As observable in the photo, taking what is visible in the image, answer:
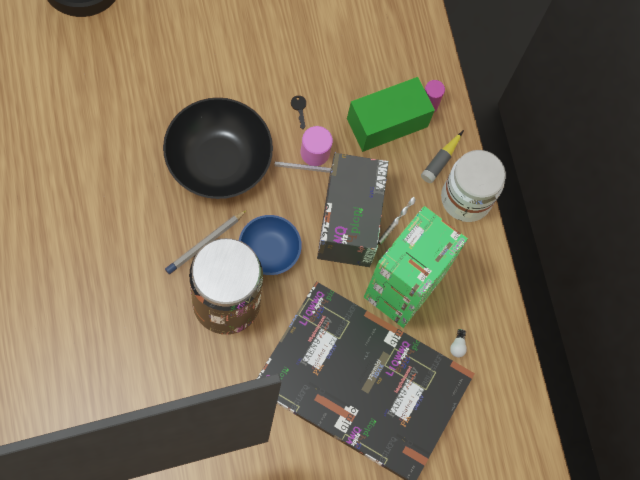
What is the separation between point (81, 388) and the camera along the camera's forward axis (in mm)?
1416

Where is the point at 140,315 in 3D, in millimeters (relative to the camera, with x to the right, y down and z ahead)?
(-226, 95, 1450)

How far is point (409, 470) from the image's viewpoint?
1399 mm

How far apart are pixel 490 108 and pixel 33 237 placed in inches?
52.40

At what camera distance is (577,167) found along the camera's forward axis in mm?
2131

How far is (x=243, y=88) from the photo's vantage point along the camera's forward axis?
1.557 m

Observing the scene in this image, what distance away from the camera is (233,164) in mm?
1518

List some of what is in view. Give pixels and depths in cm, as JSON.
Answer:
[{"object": "bowl", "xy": [273, 242], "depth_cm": 148.8}, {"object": "pencil", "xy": [202, 242], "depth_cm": 147.5}]

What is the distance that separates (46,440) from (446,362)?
651 mm

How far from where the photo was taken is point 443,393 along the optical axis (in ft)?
4.696

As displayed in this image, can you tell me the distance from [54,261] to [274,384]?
60.8cm

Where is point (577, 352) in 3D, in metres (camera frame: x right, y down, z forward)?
(0.516, 0.226, 2.305)

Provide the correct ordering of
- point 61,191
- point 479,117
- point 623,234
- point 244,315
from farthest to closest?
point 479,117 > point 623,234 > point 61,191 > point 244,315

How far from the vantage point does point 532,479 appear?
1.422 meters

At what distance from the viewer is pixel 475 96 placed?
2543mm

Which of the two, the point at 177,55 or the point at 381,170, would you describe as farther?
the point at 177,55

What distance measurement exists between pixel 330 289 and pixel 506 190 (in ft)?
3.616

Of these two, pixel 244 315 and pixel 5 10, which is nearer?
pixel 244 315
